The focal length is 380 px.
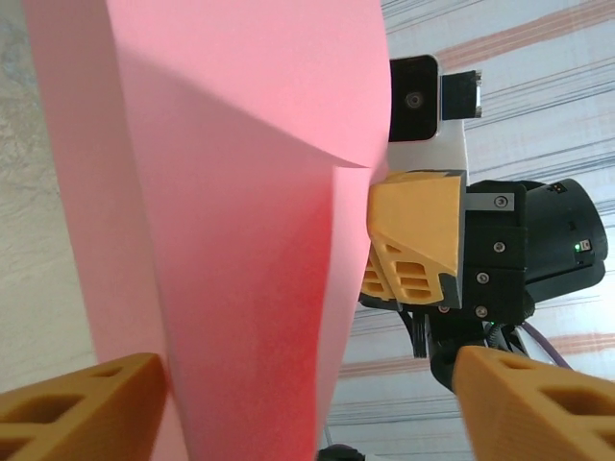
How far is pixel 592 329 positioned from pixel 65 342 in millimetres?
750

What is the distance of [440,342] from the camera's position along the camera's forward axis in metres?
0.26

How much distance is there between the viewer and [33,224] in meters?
0.29

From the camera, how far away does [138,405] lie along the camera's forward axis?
7.7cm

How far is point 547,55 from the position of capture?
0.57m

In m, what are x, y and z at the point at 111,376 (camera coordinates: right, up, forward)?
(-0.040, -0.031, 0.078)

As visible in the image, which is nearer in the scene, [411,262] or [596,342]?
[411,262]

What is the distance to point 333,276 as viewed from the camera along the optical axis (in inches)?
4.06

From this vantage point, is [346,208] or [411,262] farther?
[411,262]

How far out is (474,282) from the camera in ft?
0.57

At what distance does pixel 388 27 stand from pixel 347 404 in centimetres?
72.9

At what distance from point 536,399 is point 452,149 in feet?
0.49

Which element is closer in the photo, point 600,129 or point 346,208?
point 346,208

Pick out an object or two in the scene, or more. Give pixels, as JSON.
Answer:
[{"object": "sheet", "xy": [221, 192]}]

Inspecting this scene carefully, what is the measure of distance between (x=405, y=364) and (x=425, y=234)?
68.0 centimetres

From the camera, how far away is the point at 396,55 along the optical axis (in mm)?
640

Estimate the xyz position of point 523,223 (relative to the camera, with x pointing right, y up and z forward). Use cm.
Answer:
(10.4, 0.2, 17.5)

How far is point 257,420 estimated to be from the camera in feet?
0.31
